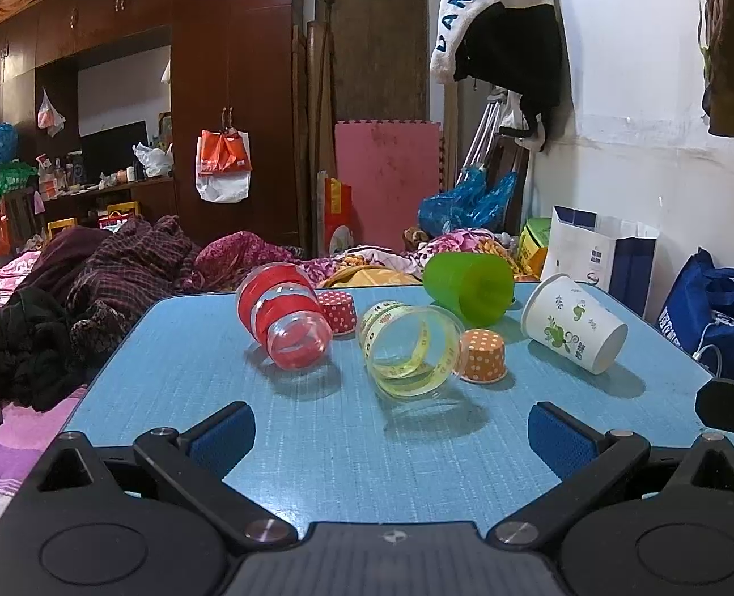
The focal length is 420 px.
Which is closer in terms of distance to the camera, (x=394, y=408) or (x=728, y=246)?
(x=394, y=408)

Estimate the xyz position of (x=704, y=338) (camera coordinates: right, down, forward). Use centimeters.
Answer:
(52.7, 6.0, 50.4)

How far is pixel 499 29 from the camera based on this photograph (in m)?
1.11

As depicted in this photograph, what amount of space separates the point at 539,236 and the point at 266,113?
5.646ft

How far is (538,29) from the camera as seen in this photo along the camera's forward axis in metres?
1.12

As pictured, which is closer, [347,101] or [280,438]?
[280,438]

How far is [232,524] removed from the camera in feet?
0.20

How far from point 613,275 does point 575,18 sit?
92.8cm

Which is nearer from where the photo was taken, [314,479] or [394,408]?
[314,479]

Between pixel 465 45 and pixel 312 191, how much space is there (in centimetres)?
160.7

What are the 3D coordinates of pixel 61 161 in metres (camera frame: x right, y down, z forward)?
(-2.273, -1.020, 2.404)

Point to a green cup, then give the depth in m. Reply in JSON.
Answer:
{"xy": [470, 289], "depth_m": 0.386}

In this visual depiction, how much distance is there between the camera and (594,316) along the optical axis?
30.5 centimetres

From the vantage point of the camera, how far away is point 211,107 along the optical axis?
2.17m

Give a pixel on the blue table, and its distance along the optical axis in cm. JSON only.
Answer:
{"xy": [334, 452], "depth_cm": 24.9}

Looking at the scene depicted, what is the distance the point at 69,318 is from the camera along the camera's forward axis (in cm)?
85.2

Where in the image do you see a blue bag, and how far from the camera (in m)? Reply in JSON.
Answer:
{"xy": [719, 316], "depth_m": 0.539}

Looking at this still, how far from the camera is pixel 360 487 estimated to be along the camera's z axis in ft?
0.73

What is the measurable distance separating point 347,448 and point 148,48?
10.335 feet

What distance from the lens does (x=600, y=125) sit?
3.361ft
